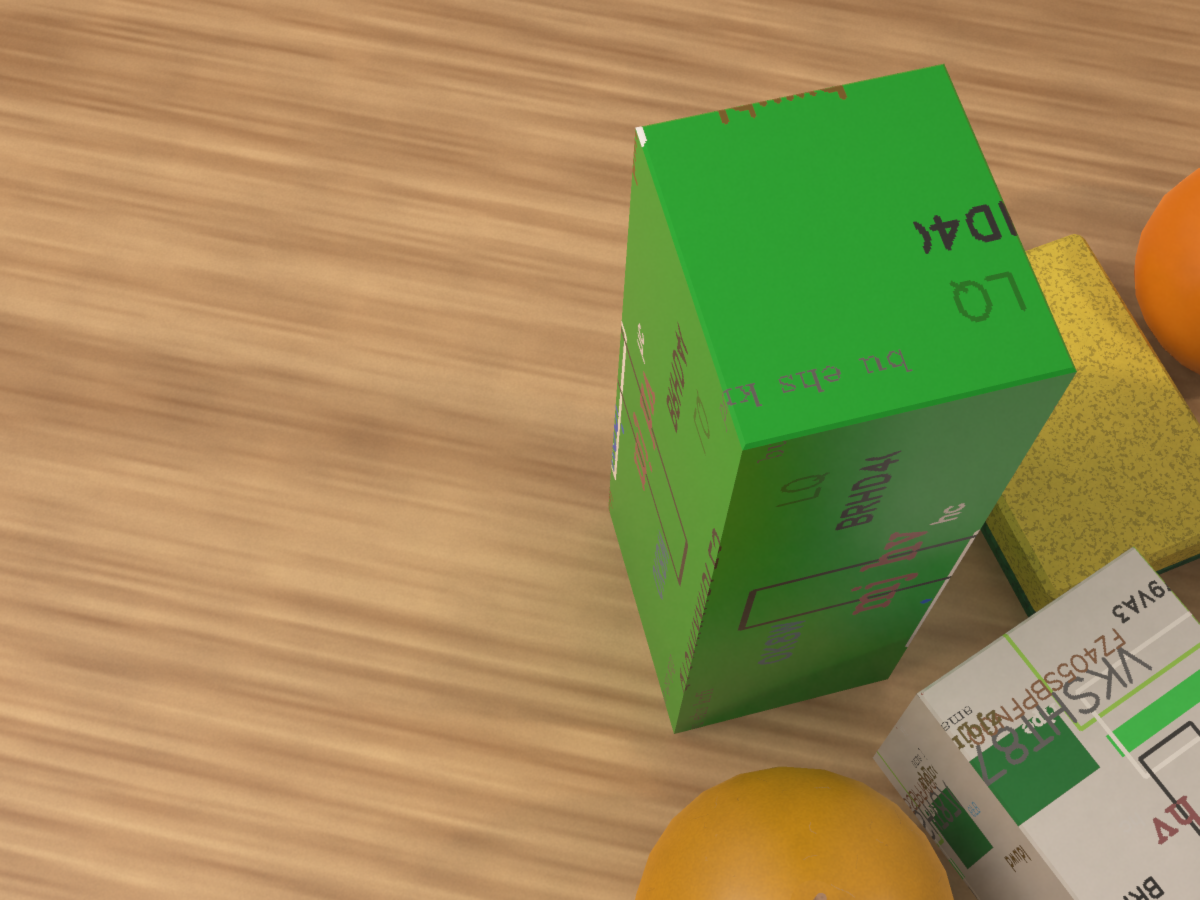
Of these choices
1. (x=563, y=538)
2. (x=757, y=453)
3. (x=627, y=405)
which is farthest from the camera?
(x=563, y=538)

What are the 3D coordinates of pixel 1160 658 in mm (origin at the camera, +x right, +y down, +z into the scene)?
(146, 54, 434)

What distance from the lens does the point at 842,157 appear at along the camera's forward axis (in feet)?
1.102

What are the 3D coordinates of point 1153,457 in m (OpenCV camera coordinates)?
(0.168, 0.002, 0.506)

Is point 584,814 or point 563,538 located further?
point 563,538

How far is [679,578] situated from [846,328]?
114 millimetres

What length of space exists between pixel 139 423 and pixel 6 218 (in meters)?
0.093

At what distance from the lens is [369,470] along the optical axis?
525 mm

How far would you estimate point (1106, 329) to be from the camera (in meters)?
0.524

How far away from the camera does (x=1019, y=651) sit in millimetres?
434

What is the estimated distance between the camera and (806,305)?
12.65 inches

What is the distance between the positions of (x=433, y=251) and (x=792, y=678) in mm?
193

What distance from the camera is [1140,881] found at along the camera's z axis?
0.410 metres

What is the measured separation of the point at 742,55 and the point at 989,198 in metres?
0.280

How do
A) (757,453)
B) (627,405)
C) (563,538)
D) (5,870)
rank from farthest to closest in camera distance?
(563,538), (5,870), (627,405), (757,453)

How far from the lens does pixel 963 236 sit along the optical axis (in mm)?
329

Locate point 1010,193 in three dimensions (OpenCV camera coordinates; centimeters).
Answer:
(14.1, -8.8, 57.4)

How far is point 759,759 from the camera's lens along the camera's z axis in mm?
489

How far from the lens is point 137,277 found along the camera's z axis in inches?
21.74

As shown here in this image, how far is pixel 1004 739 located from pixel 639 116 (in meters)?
0.264

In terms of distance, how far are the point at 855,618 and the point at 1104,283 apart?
0.553 ft

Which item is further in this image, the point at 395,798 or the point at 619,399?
the point at 395,798
